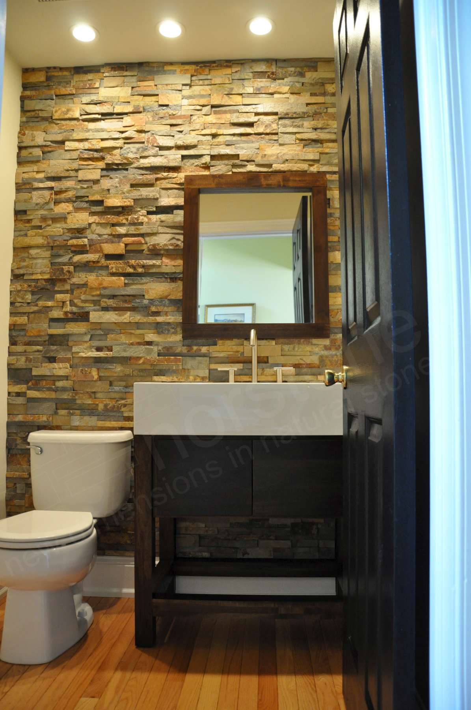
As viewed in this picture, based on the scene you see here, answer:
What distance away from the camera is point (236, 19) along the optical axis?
88.4 inches

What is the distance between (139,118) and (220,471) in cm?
179

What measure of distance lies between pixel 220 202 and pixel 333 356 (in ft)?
3.08

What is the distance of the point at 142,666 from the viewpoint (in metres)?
1.72

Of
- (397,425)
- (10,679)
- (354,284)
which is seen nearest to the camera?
(397,425)

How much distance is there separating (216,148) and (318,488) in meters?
1.68

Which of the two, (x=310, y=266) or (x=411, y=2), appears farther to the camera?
(x=310, y=266)

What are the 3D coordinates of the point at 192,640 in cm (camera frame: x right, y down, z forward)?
(-16, 109, 192)

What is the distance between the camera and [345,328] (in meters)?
1.28

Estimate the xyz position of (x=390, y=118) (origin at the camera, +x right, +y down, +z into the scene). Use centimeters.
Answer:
(24, -37, 77)

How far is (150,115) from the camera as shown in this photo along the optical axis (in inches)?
98.3

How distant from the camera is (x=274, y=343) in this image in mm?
2393

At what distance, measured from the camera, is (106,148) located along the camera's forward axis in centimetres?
251

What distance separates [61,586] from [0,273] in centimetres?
147

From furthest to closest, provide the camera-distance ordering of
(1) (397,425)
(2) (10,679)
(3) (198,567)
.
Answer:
(3) (198,567) > (2) (10,679) > (1) (397,425)

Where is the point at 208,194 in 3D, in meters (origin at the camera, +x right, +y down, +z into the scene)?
(-0.13, -0.79, 2.47)

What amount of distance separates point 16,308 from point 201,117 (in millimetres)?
1324

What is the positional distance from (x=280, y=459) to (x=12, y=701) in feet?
3.70

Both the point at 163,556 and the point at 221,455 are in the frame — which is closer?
the point at 221,455

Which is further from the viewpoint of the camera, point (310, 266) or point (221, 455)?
point (310, 266)

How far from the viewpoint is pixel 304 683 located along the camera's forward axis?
163 cm

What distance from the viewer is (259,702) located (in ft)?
4.98

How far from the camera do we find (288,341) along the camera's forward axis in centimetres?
239
